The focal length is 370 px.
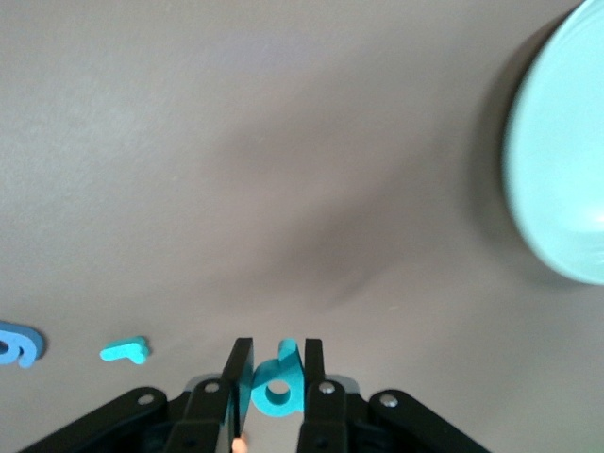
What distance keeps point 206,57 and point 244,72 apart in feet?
0.07

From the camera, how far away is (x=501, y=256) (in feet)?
0.85

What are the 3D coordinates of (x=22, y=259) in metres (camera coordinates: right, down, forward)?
(-0.167, 0.018, 0.214)

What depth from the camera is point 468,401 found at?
293 mm

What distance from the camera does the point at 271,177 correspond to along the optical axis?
0.22 m

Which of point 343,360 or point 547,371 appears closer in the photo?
point 343,360

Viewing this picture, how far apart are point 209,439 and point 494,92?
0.24 metres

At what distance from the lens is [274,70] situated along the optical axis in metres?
0.21

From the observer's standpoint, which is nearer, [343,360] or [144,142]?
[144,142]

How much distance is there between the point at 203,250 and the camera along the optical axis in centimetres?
22.9

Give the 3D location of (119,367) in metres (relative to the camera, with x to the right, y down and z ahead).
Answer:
(-0.124, 0.093, 0.242)

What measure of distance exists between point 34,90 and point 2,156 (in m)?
0.04

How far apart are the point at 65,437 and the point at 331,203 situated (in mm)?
174

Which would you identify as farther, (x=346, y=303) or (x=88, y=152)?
(x=346, y=303)

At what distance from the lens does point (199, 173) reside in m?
0.22

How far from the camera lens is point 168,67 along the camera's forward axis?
7.80 inches

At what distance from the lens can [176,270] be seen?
23.0cm
